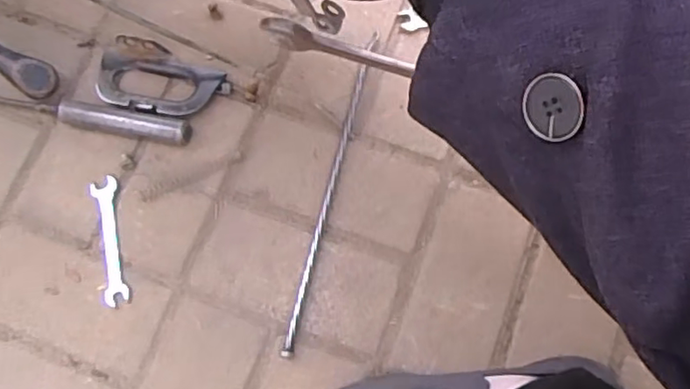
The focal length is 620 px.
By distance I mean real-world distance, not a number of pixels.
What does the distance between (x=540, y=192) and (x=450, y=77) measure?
0.049 meters

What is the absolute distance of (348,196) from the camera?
61.8 cm

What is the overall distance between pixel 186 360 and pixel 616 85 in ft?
1.681

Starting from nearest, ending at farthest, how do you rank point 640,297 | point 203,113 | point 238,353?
point 640,297 → point 238,353 → point 203,113

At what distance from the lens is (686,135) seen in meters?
0.156

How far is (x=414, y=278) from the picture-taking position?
0.596 m

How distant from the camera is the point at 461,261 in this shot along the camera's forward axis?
1.949 feet

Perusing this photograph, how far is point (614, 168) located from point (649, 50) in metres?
0.039

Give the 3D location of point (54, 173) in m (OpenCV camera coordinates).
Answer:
(-0.301, -0.022, 0.638)

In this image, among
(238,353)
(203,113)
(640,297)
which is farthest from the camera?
(203,113)

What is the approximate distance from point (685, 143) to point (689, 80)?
0.060 feet

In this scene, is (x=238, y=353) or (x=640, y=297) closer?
(x=640, y=297)

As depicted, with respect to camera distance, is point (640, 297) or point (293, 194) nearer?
point (640, 297)

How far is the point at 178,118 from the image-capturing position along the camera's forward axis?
625mm

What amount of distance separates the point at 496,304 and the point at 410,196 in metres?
0.132

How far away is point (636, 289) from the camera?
0.527ft

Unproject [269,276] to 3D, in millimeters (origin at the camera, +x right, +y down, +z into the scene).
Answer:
(-74, 80, 600)

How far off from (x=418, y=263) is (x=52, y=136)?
0.401 meters

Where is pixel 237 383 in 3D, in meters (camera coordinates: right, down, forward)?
(-0.101, 0.177, 0.579)

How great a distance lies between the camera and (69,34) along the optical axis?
0.681m

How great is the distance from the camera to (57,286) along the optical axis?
608mm

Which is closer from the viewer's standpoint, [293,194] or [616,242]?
[616,242]

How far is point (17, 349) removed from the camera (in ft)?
1.949
